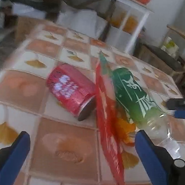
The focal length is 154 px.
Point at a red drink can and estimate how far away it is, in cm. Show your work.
Pixel: (71, 91)
Edge pixels: (61, 104), (85, 76)
Apparent size = √((85 − 61)² + (104 − 76)²) = 37 px
Real size ≈ 6.3 cm
Depth = focal length × real size / apparent size = 154 × 6.3 / 37 = 26.2 cm
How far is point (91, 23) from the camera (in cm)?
152.8
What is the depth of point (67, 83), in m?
0.249
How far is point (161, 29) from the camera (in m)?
2.184
